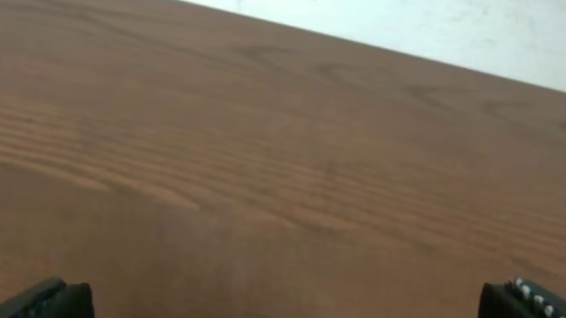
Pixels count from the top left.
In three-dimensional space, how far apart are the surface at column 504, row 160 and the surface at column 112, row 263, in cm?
37.8 cm
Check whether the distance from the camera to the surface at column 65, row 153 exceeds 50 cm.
no
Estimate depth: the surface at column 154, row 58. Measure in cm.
46.0 cm
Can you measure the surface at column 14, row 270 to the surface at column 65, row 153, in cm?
10.1 cm
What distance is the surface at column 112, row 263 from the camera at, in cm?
27.5 cm
